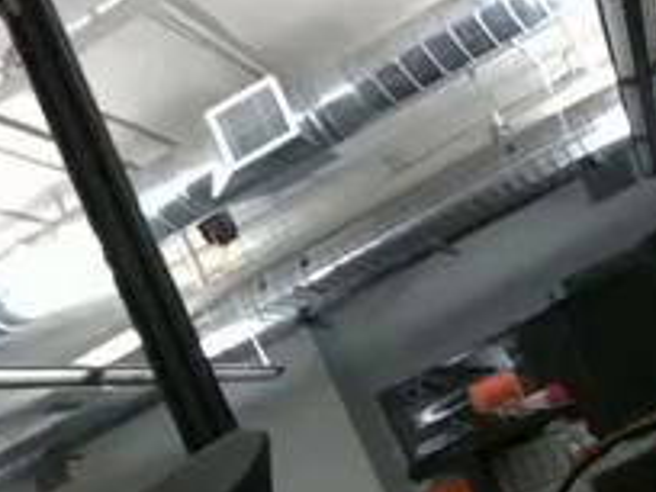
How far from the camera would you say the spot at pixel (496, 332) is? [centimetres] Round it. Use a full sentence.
The distance from the camera to the spot at pixel (496, 332) is 460 centimetres.
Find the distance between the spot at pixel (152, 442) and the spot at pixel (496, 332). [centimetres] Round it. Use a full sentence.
The straight-line distance between the spot at pixel (152, 442) and the spot at pixel (496, 332) is 170 centimetres.
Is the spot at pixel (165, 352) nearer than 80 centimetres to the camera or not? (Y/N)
Y.
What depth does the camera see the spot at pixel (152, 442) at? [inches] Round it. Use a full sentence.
The spot at pixel (152, 442) sits 195 inches from the camera.
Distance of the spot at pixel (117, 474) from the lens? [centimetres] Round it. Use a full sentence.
In this image, the depth of the spot at pixel (117, 474) is roughly 490 centimetres.
